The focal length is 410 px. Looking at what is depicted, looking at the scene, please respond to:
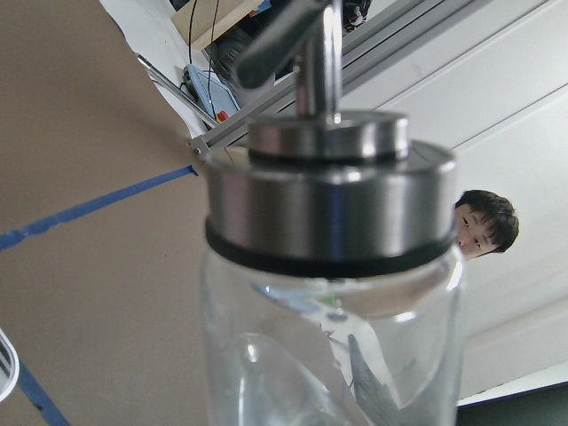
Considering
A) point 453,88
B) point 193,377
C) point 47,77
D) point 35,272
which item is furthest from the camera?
point 453,88

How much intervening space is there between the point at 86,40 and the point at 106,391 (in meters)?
0.40

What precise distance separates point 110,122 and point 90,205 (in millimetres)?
130

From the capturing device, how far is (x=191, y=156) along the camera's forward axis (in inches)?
22.37

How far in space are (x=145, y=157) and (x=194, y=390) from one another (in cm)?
26.0

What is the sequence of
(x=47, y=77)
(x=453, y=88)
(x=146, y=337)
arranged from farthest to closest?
(x=453, y=88)
(x=47, y=77)
(x=146, y=337)

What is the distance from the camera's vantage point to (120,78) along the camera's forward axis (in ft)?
1.68

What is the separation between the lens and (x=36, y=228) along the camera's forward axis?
0.30 m

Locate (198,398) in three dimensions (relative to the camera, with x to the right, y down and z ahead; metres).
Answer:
(-0.074, 0.160, 0.351)

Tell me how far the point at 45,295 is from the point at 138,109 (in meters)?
0.30

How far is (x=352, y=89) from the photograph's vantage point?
520 millimetres

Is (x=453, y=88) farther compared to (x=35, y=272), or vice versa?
(x=453, y=88)

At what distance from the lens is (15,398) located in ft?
0.74

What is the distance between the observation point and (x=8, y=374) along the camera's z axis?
0.21m

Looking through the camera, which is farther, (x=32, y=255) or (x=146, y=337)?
(x=146, y=337)

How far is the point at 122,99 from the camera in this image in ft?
1.61

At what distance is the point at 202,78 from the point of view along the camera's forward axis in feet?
3.37

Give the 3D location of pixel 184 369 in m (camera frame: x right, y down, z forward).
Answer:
(-0.087, 0.137, 0.354)

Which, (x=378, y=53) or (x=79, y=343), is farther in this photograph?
(x=378, y=53)

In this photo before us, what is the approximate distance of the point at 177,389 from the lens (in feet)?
1.10

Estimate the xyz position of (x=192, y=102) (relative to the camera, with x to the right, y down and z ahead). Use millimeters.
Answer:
(-194, -228, 856)

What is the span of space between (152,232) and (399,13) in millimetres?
379

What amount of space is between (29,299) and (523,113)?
227.9 cm
